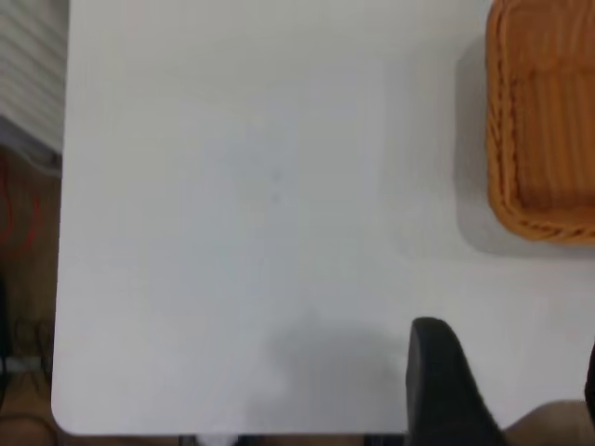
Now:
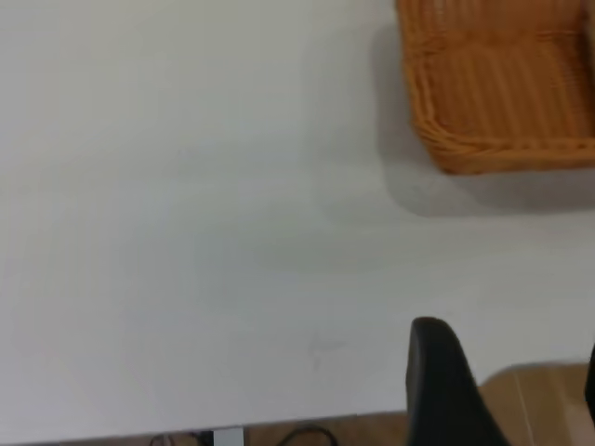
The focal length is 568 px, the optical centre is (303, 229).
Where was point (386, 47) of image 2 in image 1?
[472, 66]
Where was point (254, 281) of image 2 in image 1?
[329, 304]
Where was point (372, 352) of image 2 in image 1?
hidden
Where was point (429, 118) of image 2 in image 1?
[506, 198]
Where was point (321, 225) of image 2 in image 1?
[392, 255]
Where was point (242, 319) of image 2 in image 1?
[318, 338]
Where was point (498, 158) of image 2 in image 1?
[566, 243]
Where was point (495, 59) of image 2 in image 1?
[584, 89]
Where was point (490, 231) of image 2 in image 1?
[551, 275]
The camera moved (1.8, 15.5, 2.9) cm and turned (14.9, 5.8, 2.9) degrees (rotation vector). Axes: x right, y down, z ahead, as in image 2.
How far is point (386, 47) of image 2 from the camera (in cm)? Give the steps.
In image 1: (472, 66)
Lens distortion: small
Corrected for the turn = (472, 66) rotated by (-14.9, -5.8, -2.9) degrees = (401, 214)
Parallax in y = 214 − 47 = 167 px
Pixels from centre = 214 − 229 = -15 px
Depth = (focal length × move down − pixels from centre × move ahead) / parallax = (568 × 15.5 − (-15) × 2.9) / 167 = (8804 − (-43.5)) / 167 = 8847.5 / 167 = 53.0 cm
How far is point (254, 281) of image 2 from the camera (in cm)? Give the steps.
In image 1: (329, 304)
Lens distortion: small
Corrected for the turn = (329, 304) rotated by (-14.9, -5.8, -2.9) degrees = (279, 463)
Parallax in y = 463 − 281 = 182 px
Pixels from centre = 463 − 229 = 234 px
Depth = (focal length × move down − pixels from centre × move ahead) / parallax = (568 × 15.5 − 234 × 2.9) / 182 = (8804 − 678.6) / 182 = 8125.4 / 182 = 44.6 cm
